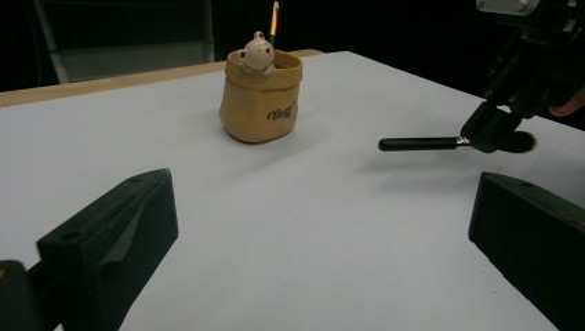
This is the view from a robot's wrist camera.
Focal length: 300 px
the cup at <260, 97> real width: 73mm
